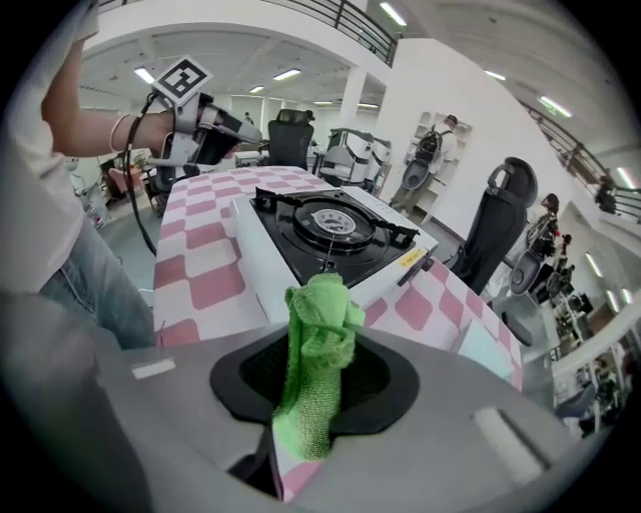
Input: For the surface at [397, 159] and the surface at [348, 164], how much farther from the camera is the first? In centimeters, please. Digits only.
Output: 41.1
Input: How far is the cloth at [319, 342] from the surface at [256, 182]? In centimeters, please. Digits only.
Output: 56.8
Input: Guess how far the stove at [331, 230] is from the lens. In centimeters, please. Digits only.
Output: 21.1
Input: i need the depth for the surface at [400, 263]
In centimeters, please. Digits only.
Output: 19.0
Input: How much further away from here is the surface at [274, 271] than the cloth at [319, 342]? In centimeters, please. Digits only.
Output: 7.5
